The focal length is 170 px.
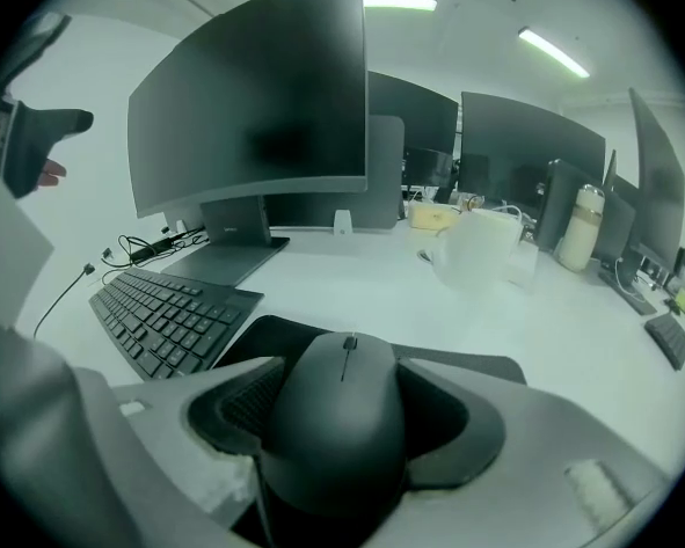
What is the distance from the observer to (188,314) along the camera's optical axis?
0.479 feet

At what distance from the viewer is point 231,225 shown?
1.010 ft

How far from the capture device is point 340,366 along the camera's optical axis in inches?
3.90

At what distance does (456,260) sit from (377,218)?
0.676ft

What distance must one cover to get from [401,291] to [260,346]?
17.1 cm

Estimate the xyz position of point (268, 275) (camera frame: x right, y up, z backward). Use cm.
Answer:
(-11.1, -0.2, -25.0)

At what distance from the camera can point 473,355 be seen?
0.413 feet

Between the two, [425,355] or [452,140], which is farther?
[452,140]

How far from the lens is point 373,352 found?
0.365 ft

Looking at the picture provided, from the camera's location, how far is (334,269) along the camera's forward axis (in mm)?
265

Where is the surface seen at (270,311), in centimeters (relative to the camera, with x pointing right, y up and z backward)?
(-7.9, -4.1, -18.3)

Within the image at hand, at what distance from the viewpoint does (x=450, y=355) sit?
0.130m

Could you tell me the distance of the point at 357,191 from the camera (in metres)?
0.176

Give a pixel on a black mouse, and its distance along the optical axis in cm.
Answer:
(340, 423), 6.8 cm

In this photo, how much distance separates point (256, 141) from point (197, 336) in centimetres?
21.7

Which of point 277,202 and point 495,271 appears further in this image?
point 277,202

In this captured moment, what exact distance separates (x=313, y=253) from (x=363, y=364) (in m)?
0.244
